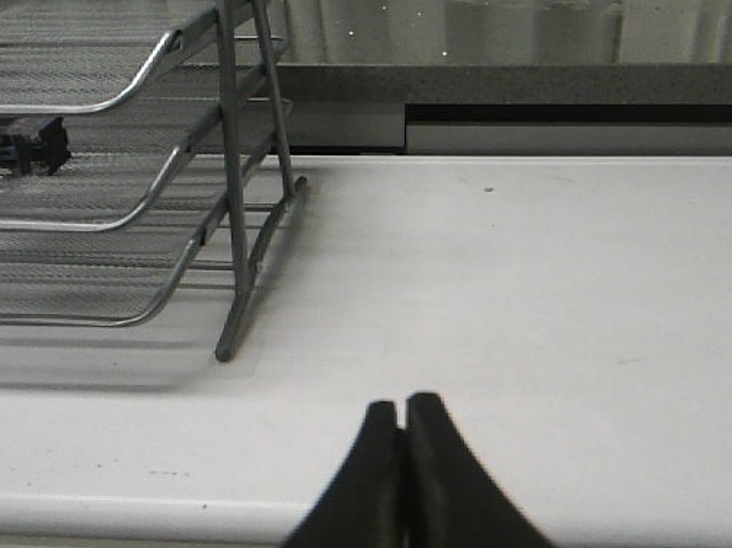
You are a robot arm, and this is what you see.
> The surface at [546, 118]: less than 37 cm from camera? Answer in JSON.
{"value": false}
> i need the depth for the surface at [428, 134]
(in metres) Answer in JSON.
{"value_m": 0.727}
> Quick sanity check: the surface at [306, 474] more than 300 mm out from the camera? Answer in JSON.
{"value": true}
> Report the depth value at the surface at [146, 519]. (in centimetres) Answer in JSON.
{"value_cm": 34.6}
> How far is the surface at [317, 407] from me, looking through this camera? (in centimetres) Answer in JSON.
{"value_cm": 40.0}
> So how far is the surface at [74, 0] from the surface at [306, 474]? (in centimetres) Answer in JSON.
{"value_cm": 51.4}
